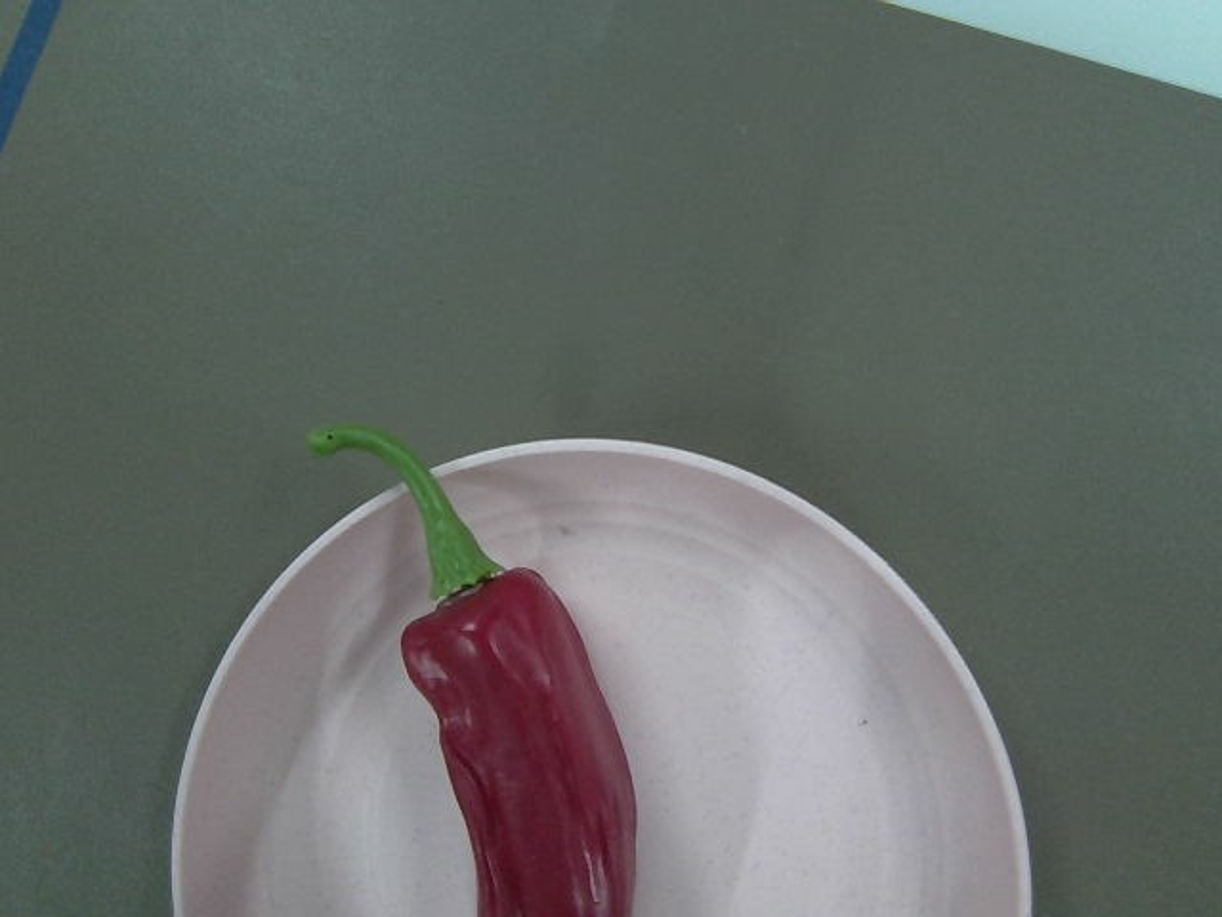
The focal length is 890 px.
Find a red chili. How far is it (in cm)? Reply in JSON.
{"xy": [499, 660], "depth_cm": 19.7}
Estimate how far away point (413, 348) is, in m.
0.250
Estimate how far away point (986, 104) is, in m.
0.235
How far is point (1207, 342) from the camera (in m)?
0.223
